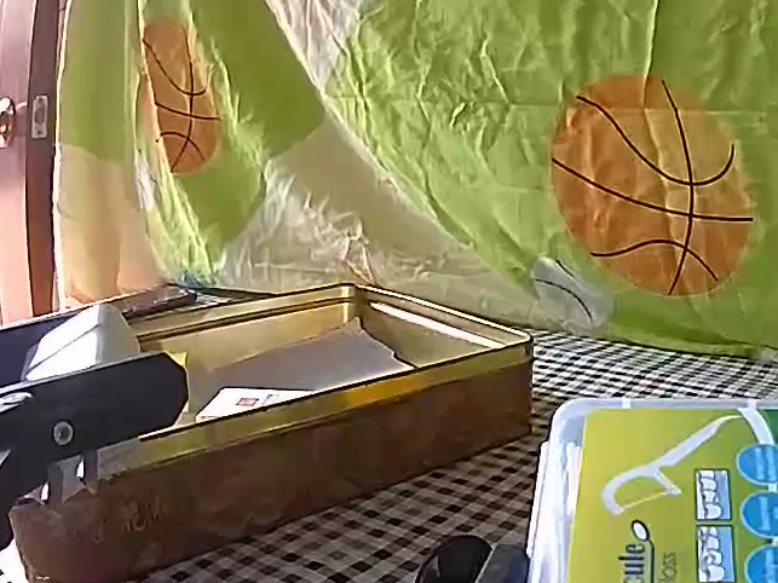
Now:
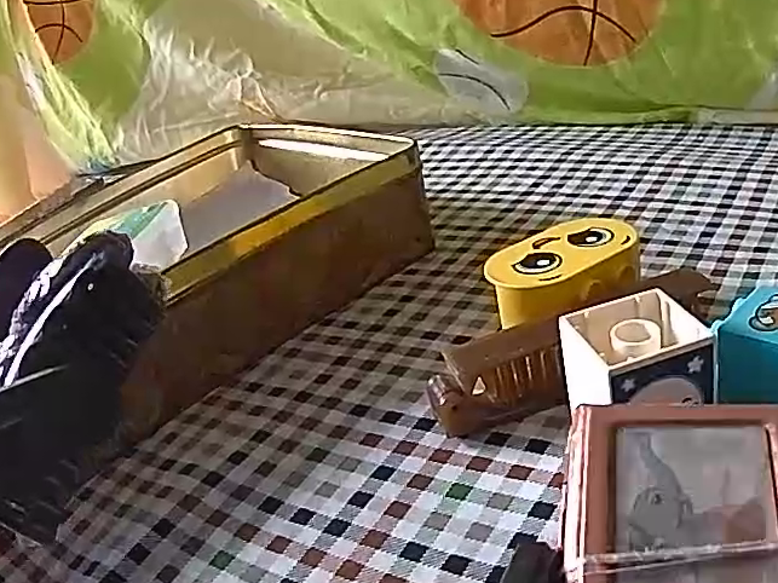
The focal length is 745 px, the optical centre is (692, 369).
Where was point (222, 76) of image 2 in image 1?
[330, 233]
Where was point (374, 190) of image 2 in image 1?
[489, 372]
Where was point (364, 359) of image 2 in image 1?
[475, 512]
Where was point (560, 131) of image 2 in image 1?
[637, 350]
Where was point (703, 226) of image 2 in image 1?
hidden
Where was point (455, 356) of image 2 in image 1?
hidden
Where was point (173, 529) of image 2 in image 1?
out of view
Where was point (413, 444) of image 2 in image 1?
out of view
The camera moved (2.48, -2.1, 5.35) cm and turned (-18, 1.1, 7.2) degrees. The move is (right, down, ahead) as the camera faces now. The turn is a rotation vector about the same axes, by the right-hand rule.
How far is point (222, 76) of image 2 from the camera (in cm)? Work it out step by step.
Same point in image 1: (330, 233)
Lens distortion: too large to triangulate
Depth ≈ 48.5 cm
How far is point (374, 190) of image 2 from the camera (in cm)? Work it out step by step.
Same point in image 1: (489, 372)
Lens distortion: too large to triangulate
Depth ≈ 29.4 cm
